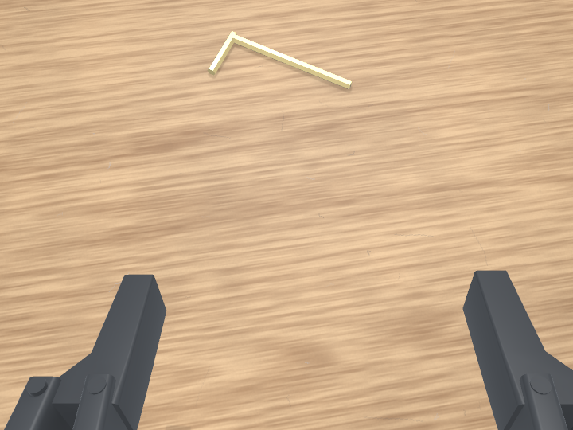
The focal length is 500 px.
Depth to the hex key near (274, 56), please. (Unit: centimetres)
25.6 cm
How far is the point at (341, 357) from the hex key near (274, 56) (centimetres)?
15.2 cm
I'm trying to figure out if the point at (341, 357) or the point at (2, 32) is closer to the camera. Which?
The point at (341, 357)
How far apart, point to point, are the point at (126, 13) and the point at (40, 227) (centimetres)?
12.4 cm
